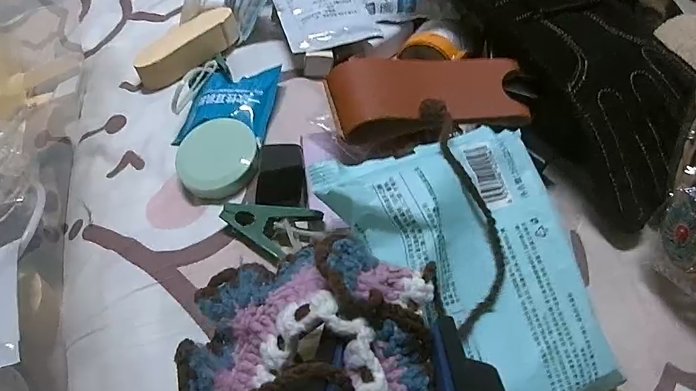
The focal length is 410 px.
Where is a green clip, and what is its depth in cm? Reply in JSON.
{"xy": [253, 222], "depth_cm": 20.1}
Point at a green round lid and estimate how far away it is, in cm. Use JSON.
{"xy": [216, 155], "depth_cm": 21.2}
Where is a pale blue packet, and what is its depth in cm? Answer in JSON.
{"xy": [410, 210], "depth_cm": 15.3}
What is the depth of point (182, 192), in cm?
21.3
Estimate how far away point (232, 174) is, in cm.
20.7
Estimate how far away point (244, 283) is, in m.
0.113
